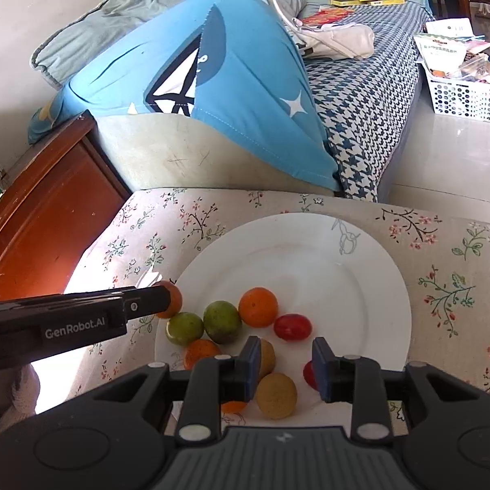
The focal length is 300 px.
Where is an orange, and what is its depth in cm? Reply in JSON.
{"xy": [259, 305], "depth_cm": 21.4}
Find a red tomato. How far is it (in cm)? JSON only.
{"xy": [292, 327], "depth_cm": 20.9}
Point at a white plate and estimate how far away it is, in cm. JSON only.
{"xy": [327, 272], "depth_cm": 23.5}
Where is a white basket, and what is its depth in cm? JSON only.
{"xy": [480, 101], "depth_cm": 74.1}
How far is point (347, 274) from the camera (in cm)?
22.7
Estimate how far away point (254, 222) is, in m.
0.279
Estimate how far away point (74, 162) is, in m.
0.333
